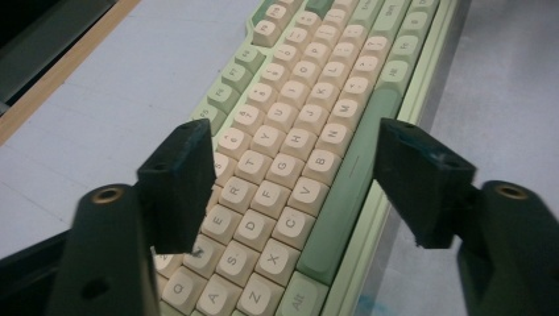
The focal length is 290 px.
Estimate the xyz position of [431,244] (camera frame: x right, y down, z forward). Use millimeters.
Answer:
(43, 24, 80)

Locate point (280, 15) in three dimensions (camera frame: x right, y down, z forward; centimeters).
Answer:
(0.0, -11.2, 22.3)

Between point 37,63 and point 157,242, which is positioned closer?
point 157,242

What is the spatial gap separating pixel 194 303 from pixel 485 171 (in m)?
0.171

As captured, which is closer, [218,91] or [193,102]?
[218,91]

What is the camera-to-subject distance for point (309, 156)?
0.551 ft

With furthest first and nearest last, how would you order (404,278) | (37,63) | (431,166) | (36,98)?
(37,63) → (36,98) → (404,278) → (431,166)

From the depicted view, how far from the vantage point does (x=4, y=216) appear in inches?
9.69

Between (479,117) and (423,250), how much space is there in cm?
9.3

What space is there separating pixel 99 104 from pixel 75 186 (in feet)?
0.313

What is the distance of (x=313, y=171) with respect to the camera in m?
0.156

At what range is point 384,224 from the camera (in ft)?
0.516

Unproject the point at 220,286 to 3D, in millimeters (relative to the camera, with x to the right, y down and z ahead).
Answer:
(-28, 62, 137)

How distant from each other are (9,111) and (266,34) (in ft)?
1.248

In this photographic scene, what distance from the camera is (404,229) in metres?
0.156

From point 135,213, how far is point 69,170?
24.3cm

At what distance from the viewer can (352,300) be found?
13.0 cm

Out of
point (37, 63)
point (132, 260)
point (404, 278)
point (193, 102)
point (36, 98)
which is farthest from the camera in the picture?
point (37, 63)

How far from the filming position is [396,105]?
16.8 cm

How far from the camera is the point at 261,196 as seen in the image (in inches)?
6.11

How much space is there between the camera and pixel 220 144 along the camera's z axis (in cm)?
17.5

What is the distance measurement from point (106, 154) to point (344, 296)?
230 mm

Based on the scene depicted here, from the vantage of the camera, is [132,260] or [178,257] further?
[178,257]
